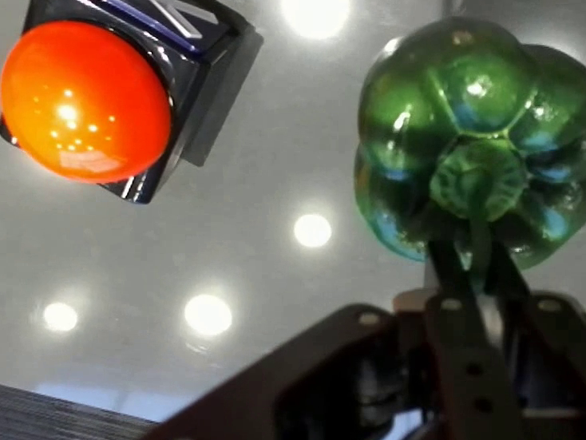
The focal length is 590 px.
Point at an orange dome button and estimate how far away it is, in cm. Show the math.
Position in the image: (81, 92)
Edge pixels: (40, 164), (130, 44)
Apparent size = sqrt((130 - 40)**2 + (164 - 44)**2) = 150 px
Physical size ~ 8.0 cm
Distance = focal length * physical size / apparent size = 590 * 8.0 / 150 = 31.5 cm
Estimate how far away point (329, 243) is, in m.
0.460
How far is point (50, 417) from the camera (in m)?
2.137
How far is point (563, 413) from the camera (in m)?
0.097
